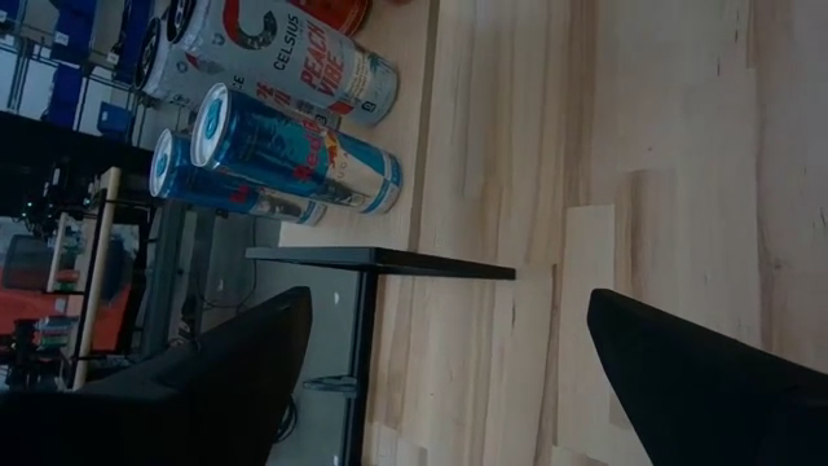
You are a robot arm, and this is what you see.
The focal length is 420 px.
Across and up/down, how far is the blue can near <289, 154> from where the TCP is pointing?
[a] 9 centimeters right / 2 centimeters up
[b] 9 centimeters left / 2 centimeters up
b

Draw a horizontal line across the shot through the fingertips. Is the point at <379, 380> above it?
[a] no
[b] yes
a

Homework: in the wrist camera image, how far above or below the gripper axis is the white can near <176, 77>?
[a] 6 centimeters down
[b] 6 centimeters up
b

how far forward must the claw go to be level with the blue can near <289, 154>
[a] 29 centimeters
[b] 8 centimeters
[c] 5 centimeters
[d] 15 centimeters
d

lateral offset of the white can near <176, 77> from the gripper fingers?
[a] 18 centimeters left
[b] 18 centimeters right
a

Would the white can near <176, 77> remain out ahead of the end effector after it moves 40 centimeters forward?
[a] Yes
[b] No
b

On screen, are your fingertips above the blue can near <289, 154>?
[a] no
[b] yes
a

